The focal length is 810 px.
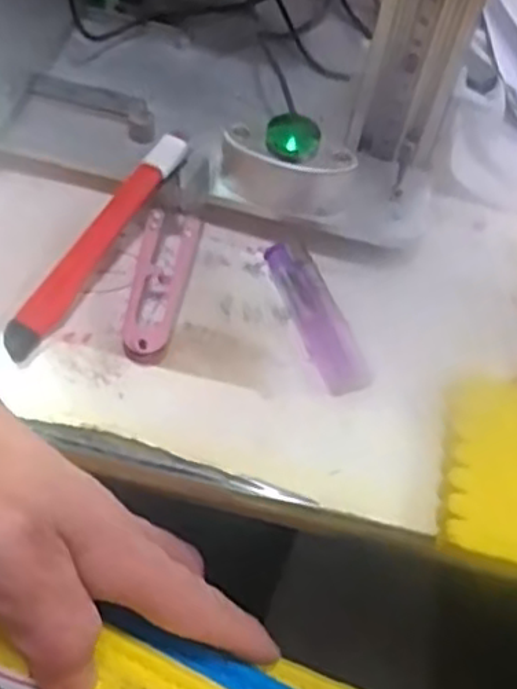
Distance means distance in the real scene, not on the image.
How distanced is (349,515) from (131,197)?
6.49 inches

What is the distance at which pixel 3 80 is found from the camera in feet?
1.164

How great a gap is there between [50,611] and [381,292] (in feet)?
0.657

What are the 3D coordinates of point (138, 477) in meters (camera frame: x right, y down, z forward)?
(-0.046, 0.051, 0.305)

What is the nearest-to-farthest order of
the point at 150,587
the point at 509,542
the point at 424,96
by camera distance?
the point at 150,587 < the point at 509,542 < the point at 424,96

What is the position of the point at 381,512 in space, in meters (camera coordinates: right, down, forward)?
(0.046, 0.063, 0.300)

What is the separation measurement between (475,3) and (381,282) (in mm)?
115

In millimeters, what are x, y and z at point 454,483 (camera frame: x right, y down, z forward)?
(73, 52, 299)

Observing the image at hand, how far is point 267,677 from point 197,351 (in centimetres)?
13.6

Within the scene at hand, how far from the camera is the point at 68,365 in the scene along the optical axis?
12.67 inches

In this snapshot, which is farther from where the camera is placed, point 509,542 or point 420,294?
point 420,294

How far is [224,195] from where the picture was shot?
14.28 inches

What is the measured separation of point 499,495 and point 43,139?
9.90 inches

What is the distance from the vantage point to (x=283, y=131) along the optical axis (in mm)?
344

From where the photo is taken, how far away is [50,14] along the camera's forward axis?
384 mm

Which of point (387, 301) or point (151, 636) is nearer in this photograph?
point (151, 636)

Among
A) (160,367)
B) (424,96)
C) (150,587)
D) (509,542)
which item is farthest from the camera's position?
(424,96)

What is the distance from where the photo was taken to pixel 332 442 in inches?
12.43

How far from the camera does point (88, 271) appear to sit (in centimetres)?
34.6

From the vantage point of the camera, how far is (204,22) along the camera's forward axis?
0.428 meters

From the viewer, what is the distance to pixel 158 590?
0.261m

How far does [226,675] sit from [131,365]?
128 mm

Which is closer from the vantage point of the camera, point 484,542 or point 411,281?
point 484,542
